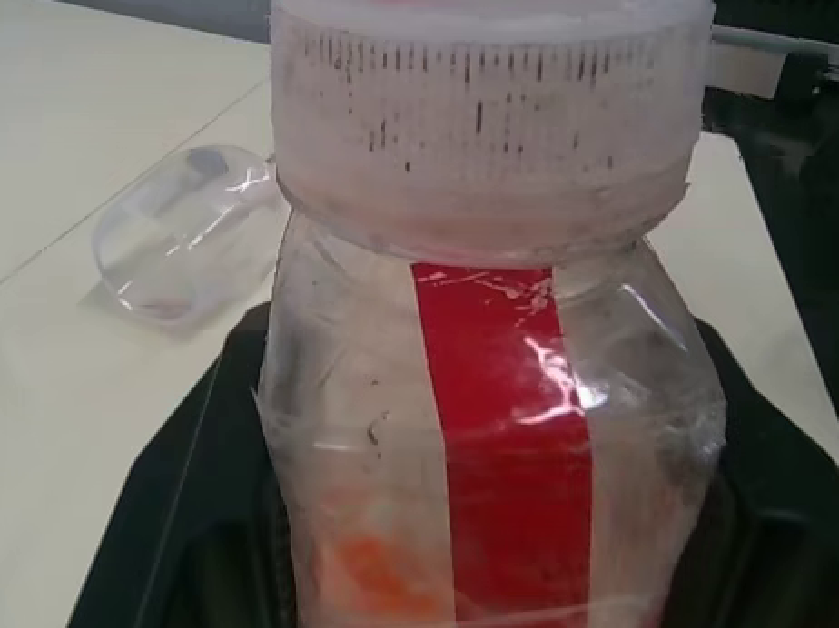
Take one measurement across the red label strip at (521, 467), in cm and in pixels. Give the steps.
True span ≈ 1.1 cm
Edge pixels: (447, 476), (591, 460)
Span in pixels = sqrt((591 - 447)^2 + (476 - 460)^2) = 145 px
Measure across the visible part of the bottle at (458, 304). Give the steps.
True span ≈ 3.9 cm
Edge pixels: (273, 304), (681, 304)
Span in pixels = 681 - 273 = 408 px
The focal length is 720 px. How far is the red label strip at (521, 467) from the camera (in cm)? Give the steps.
Depth = focal length * true span / span in pixels = 720 * 1.1 / 145 = 5.5 cm
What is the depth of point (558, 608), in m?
0.06
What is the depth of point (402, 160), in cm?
5.7
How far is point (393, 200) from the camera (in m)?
0.06
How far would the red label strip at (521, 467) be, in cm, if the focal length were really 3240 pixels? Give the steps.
Depth = focal length * true span / span in pixels = 3240 * 1.1 / 145 = 24.6 cm
